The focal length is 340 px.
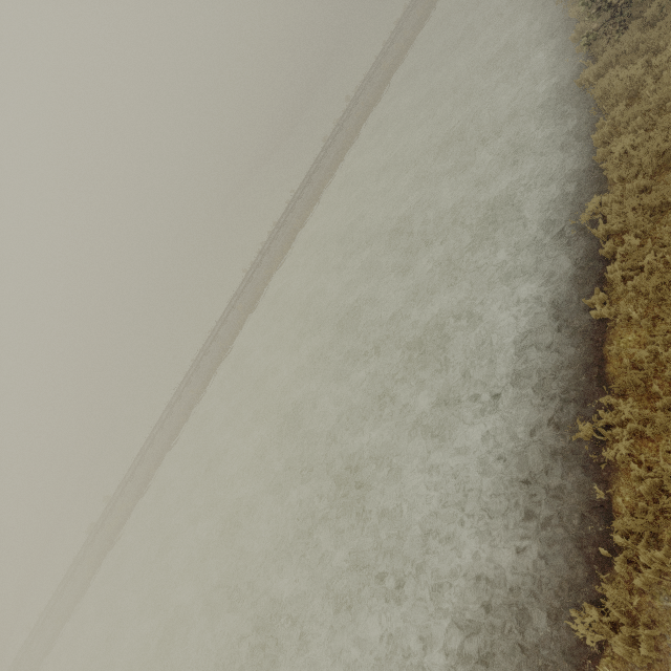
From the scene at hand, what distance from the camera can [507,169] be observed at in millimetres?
12227

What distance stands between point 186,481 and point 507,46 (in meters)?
30.1

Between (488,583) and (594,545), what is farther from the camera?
(488,583)

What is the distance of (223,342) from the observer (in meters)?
26.6

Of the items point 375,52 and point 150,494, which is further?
point 375,52

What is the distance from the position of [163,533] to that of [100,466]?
32330 mm

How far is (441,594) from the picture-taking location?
7305mm

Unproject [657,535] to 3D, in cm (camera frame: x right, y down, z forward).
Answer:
(501, 311, 522)

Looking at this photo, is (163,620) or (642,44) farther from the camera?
(163,620)

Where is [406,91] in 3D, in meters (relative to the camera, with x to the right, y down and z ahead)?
(5.17, -17.81, 24.52)

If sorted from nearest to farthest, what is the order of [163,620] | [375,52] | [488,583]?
[488,583] < [163,620] < [375,52]

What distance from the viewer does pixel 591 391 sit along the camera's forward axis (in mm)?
6828

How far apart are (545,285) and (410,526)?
7192 millimetres

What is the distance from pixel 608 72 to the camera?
9.66 metres

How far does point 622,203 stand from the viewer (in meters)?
8.07

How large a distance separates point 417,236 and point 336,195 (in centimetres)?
1310

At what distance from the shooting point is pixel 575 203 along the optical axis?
927 cm

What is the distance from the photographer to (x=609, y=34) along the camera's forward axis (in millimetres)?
10336

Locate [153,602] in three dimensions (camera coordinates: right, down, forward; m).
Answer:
(-9.39, 13.77, 17.31)

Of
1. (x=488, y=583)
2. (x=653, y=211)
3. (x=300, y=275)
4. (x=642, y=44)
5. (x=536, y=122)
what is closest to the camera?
(x=488, y=583)
